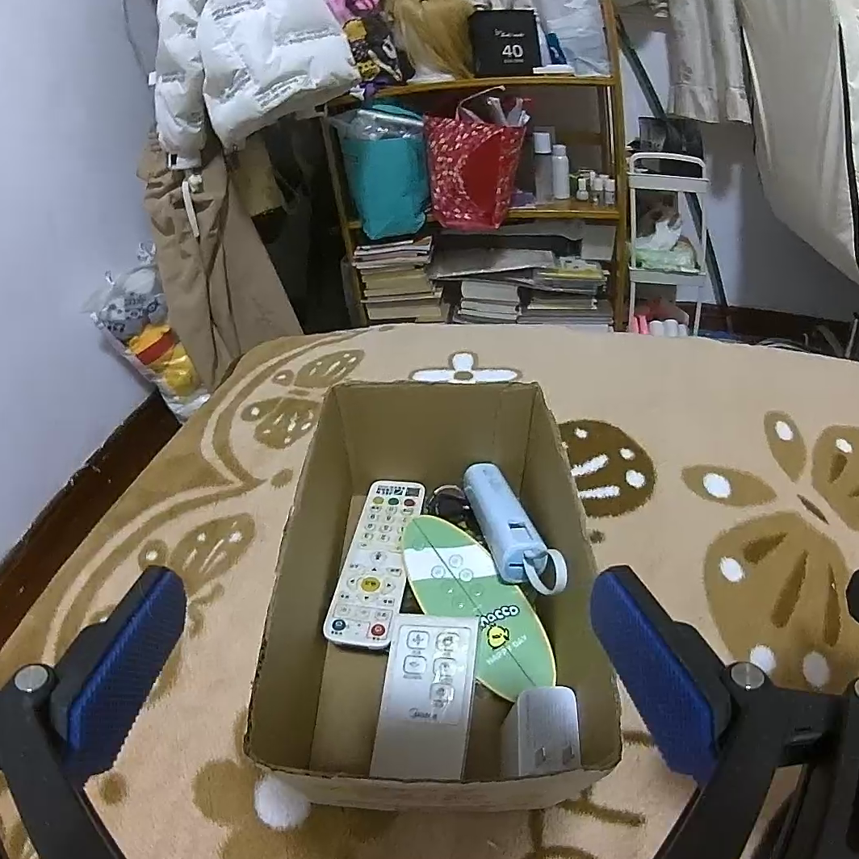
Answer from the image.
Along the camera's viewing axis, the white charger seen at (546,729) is 18.9 cm out.
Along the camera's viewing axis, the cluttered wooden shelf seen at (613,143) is 92.4 cm out.
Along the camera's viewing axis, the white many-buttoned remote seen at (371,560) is 31.5 cm out.
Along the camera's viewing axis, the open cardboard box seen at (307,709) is 23.4 cm out.
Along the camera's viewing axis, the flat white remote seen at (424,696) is 23.7 cm out.
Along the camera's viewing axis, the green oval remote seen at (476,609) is 27.7 cm out.
